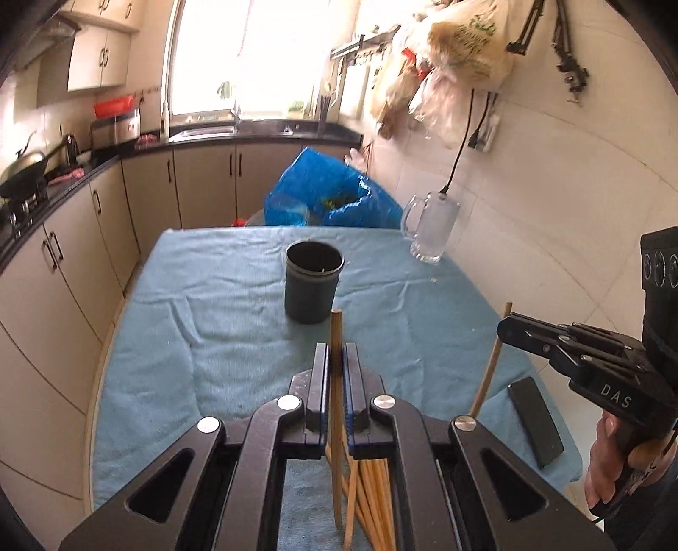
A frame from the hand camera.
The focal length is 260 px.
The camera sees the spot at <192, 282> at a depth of 0.409 m.
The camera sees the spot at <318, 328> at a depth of 0.387 m.
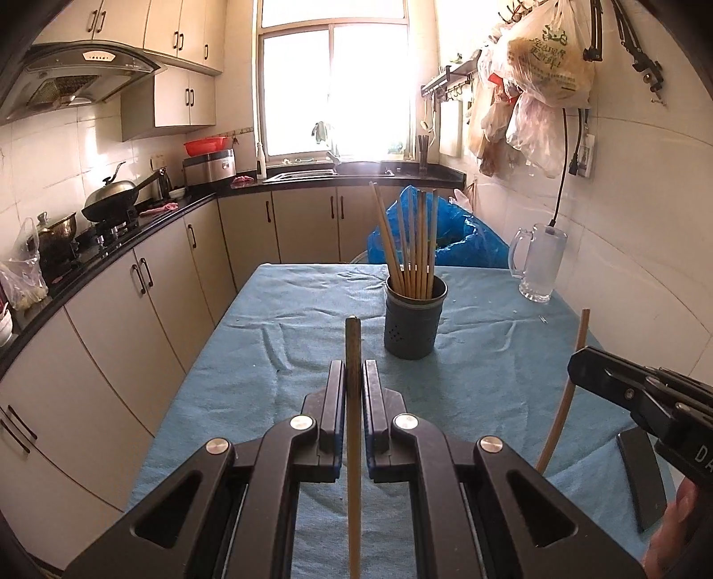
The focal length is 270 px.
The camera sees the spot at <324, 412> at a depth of 0.086 m.
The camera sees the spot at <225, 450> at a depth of 0.063 m.
